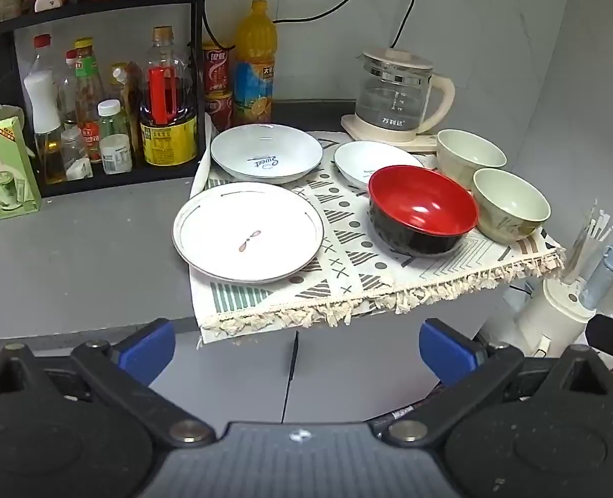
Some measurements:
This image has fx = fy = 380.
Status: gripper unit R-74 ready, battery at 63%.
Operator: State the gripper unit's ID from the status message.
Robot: R-74
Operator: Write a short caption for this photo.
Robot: A gripper faces a kitchen counter set with dishes.
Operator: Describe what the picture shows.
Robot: Plates, bowls and a glass kettle sit on a fringed cloth on a grey counter, with bottles on a black rack to the left and a gripper with blue pads in front.
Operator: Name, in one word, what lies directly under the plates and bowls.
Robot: Cloth
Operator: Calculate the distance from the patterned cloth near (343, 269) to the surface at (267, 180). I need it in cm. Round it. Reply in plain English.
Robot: Measured point to point, the patterned cloth near (343, 269) and the surface at (267, 180) are 20 centimeters apart.
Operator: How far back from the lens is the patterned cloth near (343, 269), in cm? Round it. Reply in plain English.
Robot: The depth of the patterned cloth near (343, 269) is 49 centimeters.
